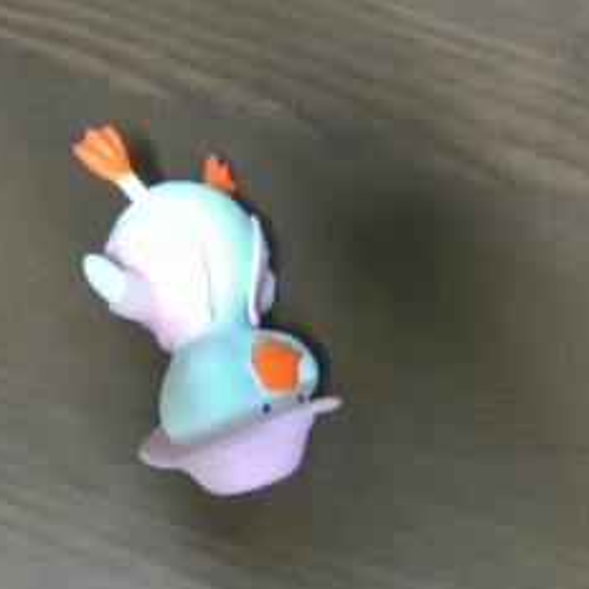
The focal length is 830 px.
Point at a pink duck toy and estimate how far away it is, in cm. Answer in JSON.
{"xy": [178, 275], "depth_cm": 26.0}
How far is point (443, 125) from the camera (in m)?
0.33
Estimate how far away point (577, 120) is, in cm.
34.1
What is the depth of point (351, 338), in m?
0.31
